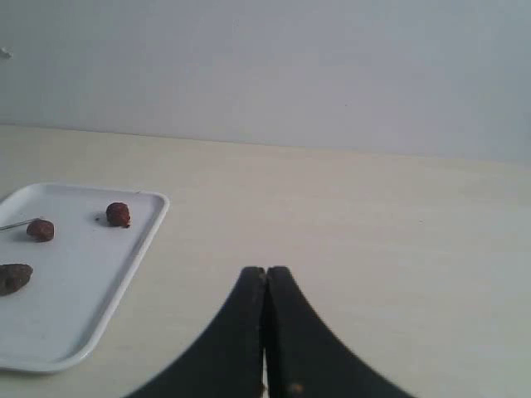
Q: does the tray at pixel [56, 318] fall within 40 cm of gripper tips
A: yep
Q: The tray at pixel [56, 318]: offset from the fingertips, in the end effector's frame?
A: left: 17.9 cm, then down: 16.1 cm, then forward: 19.4 cm
